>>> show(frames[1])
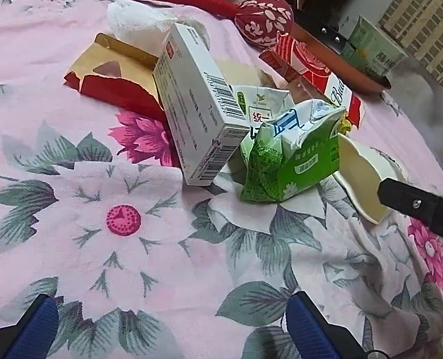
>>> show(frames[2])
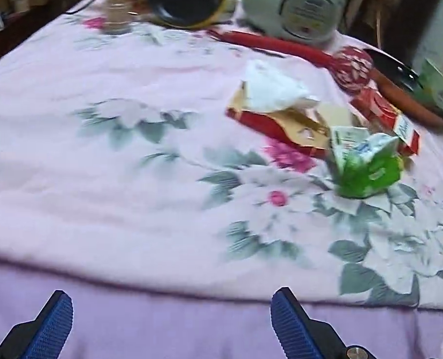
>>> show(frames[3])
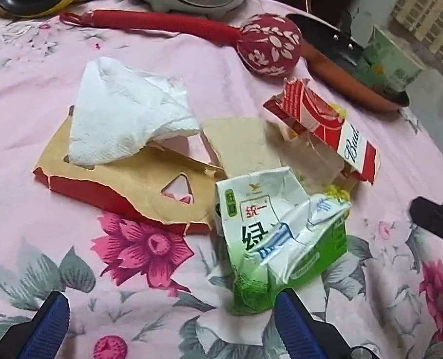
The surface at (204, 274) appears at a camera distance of 17 centimeters.
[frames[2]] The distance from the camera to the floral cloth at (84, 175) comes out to 22 centimeters.
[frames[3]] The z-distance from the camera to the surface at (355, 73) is 44 centimeters.
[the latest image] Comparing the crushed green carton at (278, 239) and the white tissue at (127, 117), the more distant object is the white tissue.
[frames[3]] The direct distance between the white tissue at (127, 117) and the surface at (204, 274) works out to 11 centimeters.
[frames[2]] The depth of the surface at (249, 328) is 18 centimeters.
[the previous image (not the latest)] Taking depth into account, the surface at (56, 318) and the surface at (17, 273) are 11 centimeters apart.
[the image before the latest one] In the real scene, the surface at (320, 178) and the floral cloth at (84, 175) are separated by 22 centimeters, point to point.
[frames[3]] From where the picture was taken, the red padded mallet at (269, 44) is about 31 centimeters away.
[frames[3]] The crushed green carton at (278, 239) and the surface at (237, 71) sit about 22 centimeters from each other.
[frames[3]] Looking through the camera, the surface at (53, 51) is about 26 centimeters away.
